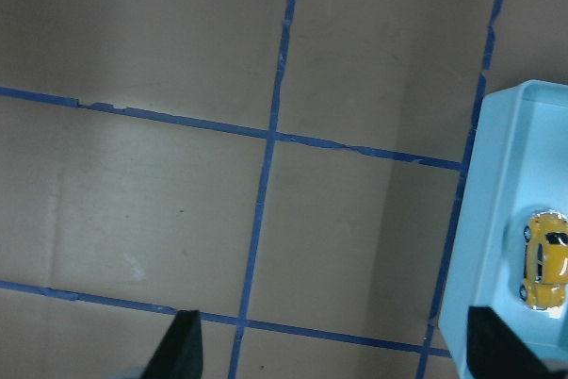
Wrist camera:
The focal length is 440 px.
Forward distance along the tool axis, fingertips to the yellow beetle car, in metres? 0.340 m from the fingertips.
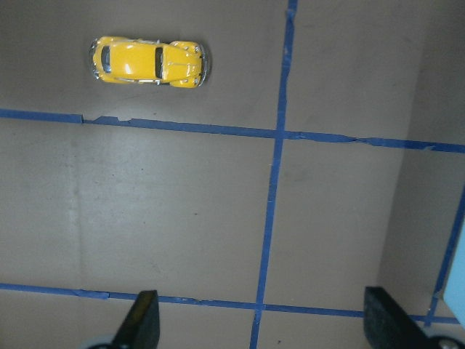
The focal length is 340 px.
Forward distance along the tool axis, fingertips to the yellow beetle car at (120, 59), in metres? 0.200 m from the fingertips.
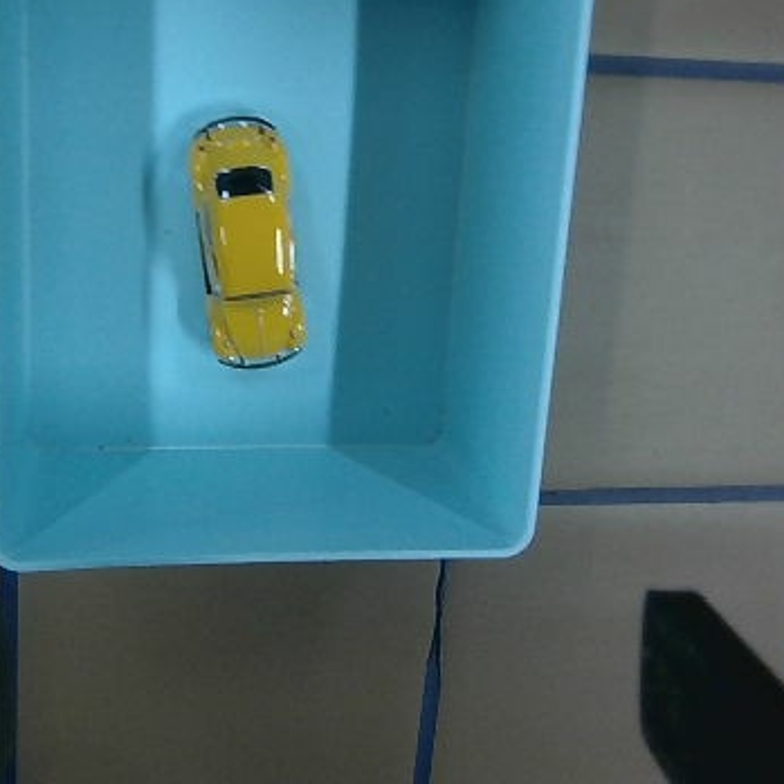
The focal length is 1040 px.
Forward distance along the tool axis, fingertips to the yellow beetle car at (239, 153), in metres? 0.338 m from the fingertips.
